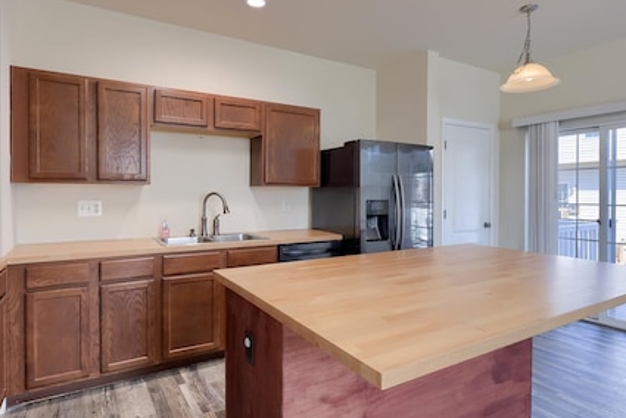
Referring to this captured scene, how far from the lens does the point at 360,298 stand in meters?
1.38

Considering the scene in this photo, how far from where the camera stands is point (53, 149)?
2655 mm

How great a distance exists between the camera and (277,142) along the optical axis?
139 inches

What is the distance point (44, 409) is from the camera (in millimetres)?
2373

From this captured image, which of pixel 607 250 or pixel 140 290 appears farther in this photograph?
pixel 607 250

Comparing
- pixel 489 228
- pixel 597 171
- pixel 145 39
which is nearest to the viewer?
pixel 145 39

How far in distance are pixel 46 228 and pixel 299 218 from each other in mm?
2188

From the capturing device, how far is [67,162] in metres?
2.70

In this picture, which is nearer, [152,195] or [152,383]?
[152,383]

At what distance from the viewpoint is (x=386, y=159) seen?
3.55 metres

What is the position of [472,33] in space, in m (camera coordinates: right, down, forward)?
(1.46, -1.61, 3.45)

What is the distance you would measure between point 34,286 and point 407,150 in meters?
3.11

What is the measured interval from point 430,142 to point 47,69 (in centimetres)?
338

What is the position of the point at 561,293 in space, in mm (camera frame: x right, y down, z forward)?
(943, 319, 1423)

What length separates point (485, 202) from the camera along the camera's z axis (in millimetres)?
4561

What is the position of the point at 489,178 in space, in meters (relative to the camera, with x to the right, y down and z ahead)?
(2.15, -0.37, 4.57)

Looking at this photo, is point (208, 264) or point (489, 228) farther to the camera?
point (489, 228)

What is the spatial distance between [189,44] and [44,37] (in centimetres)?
106

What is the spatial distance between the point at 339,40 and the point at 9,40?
257cm

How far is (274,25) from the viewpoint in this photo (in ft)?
11.0

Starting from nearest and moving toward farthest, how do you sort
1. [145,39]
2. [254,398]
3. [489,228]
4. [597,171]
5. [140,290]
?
1. [254,398]
2. [140,290]
3. [145,39]
4. [597,171]
5. [489,228]

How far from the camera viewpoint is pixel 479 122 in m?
4.42

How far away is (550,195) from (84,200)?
4.49 meters
